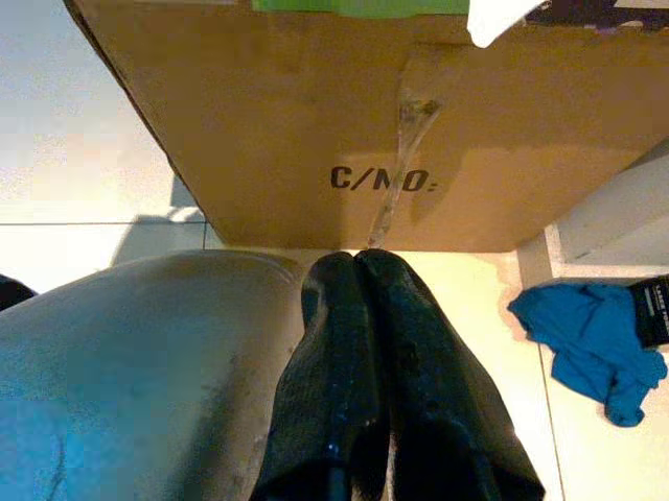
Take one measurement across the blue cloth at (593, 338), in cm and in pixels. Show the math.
True size ≈ 23.8 cm
Edge pixels: (559, 285), (643, 414)
Apparent size = sqrt((643 - 559)^2 + (414 - 285)^2) = 154 px
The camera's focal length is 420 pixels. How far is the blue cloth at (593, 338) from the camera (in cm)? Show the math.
Distance from the camera = focal length * true size / apparent size = 420 * 23.8 / 154 = 64.9 cm
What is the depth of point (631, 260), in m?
0.621
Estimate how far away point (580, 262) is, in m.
0.636
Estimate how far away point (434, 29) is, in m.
0.297
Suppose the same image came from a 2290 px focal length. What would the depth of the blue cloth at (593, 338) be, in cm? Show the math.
Distance from the camera = focal length * true size / apparent size = 2290 * 23.8 / 154 = 353.9 cm
